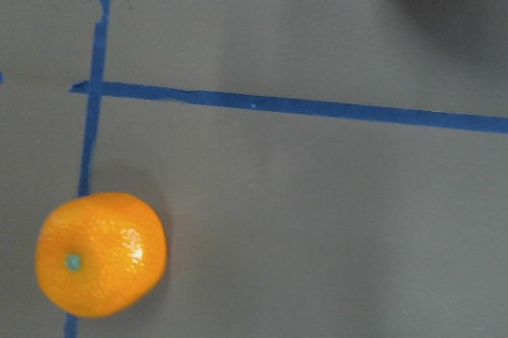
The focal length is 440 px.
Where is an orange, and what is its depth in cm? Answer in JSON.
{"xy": [101, 248], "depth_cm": 25.5}
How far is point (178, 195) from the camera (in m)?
0.303
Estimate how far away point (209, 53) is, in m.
0.302
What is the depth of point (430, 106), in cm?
28.5
